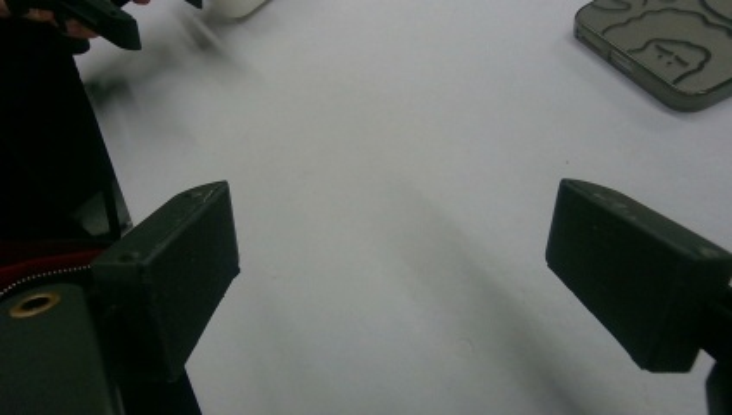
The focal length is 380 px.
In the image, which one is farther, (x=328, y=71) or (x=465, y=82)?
(x=328, y=71)

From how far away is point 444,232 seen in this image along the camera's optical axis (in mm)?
164

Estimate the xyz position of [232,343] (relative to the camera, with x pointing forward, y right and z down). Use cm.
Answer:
(17.2, -6.1, 6.3)

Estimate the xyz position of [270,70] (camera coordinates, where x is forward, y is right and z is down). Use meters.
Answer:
(0.282, -0.072, -0.103)

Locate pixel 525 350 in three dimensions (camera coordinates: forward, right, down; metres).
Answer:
(0.130, 0.056, 0.050)

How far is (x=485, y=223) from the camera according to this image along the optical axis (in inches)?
6.29

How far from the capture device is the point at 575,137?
0.17 metres

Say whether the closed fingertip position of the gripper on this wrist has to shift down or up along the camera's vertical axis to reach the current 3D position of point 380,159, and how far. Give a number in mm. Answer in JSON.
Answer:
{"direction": "up", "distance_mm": 31}

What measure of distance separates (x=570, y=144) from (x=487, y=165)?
0.04 m

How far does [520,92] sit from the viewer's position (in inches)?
7.48

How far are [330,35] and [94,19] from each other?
0.15 metres

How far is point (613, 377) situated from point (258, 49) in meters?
0.31

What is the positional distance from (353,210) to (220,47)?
0.769 feet

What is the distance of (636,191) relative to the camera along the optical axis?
0.14 meters

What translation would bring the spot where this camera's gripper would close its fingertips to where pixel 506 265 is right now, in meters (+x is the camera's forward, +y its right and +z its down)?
(0.035, 0.047, 0.016)

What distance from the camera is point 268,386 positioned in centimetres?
15.5

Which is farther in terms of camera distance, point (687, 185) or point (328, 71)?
point (328, 71)

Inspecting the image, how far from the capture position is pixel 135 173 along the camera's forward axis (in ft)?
0.90

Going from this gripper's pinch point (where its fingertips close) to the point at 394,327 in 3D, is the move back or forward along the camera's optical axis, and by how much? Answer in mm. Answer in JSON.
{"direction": "forward", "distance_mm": 38}

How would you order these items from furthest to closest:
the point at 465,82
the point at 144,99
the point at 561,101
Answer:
the point at 144,99 → the point at 465,82 → the point at 561,101

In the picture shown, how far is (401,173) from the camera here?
0.620ft

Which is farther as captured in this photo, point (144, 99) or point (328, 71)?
point (144, 99)

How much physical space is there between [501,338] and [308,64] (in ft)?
0.72

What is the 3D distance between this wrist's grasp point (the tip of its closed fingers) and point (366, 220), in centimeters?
6.9

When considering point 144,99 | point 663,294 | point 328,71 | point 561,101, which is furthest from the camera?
point 144,99

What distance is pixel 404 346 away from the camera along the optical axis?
0.14m

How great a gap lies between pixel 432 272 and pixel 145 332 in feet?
0.37
